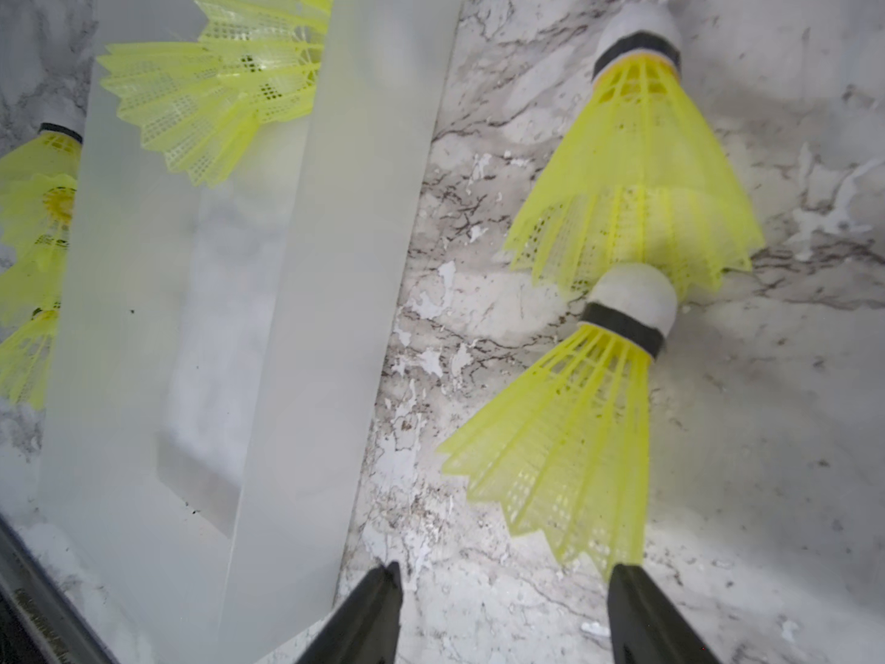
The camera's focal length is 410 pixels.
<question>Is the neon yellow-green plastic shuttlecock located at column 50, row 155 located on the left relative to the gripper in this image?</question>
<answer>yes</answer>
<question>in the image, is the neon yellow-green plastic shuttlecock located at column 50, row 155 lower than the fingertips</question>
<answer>No.</answer>
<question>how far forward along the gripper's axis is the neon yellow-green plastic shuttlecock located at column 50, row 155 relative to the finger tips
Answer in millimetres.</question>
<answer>253 millimetres in the pointing direction.</answer>
